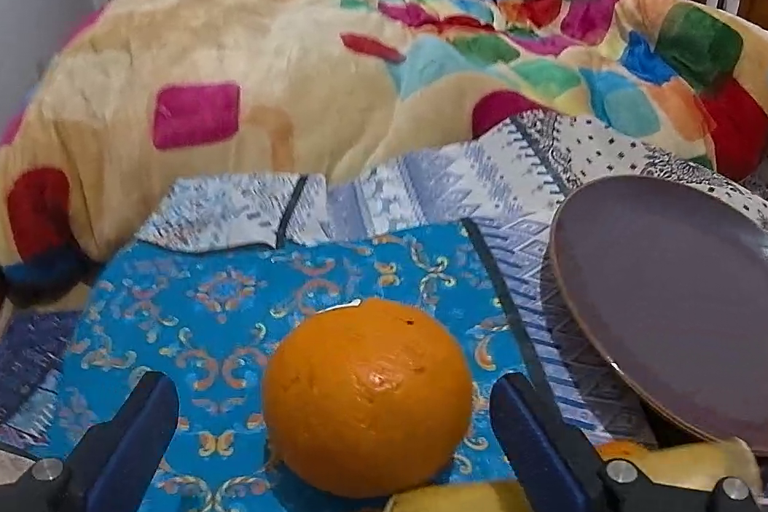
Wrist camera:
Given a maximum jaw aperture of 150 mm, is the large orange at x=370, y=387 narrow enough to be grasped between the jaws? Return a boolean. True
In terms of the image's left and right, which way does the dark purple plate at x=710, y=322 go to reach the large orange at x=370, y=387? Left
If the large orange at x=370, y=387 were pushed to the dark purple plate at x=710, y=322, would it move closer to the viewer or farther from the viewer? Farther
